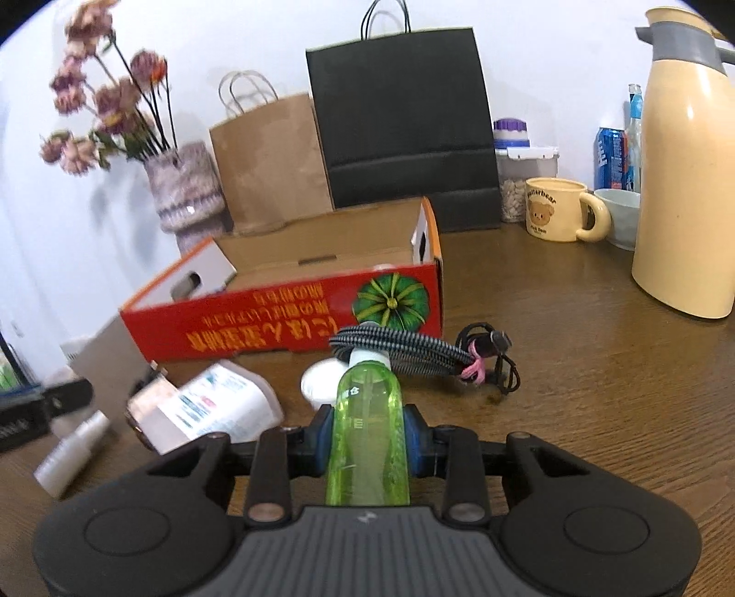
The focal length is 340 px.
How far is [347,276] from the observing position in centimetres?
25.0

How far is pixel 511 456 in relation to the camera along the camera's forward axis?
0.083m

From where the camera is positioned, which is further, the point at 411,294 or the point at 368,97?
the point at 368,97

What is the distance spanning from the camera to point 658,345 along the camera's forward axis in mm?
212

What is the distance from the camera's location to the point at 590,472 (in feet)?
0.207

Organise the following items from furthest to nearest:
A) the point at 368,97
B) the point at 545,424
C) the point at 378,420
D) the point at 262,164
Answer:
the point at 262,164
the point at 368,97
the point at 545,424
the point at 378,420

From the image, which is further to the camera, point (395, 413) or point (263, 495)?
point (395, 413)

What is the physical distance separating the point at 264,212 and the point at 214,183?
119mm

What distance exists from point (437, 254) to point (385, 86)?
13.28 inches

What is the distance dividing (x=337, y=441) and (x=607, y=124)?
745mm

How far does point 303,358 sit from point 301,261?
245mm

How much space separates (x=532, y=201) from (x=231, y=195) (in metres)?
0.515

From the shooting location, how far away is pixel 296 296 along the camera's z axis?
0.868 feet

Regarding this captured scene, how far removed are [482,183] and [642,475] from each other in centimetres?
44.8

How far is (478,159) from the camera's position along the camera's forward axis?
44.2 cm

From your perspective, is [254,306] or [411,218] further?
[411,218]

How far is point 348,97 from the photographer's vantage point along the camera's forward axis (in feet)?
1.360

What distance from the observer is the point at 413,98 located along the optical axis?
0.405 m

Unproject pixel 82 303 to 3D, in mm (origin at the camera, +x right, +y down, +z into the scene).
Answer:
(-917, -91, 806)

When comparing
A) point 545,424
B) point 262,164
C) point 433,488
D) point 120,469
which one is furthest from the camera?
point 262,164

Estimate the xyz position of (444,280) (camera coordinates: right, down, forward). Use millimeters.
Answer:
(84, -57, 372)

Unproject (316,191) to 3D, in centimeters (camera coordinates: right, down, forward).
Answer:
(-8.7, -23.5, 53.3)

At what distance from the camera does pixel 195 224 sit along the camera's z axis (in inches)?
21.28
